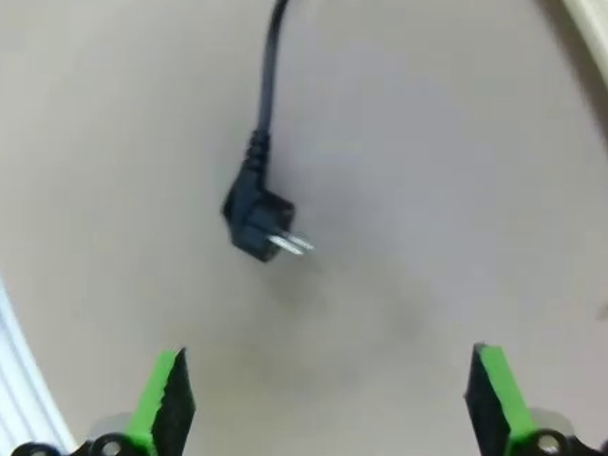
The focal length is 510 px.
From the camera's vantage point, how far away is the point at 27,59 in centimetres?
29.4

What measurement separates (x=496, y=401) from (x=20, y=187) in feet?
0.990

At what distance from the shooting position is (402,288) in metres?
0.294

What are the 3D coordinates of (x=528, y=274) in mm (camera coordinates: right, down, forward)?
(140, 29, 295)

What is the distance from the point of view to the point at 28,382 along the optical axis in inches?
17.05

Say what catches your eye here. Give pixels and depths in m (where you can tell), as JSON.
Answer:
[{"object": "cable", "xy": [273, 27]}, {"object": "plug", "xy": [254, 216], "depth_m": 0.267}]

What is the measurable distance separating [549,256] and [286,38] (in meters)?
0.213

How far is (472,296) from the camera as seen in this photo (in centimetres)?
29.5

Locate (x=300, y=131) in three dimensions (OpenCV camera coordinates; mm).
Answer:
(-2, -57, 295)

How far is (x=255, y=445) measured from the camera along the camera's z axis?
292 millimetres

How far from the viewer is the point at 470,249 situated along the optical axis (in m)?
0.295

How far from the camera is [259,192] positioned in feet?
0.890

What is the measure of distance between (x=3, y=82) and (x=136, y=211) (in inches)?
5.38

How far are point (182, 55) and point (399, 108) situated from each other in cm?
13.7

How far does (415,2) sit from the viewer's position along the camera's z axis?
0.975 ft
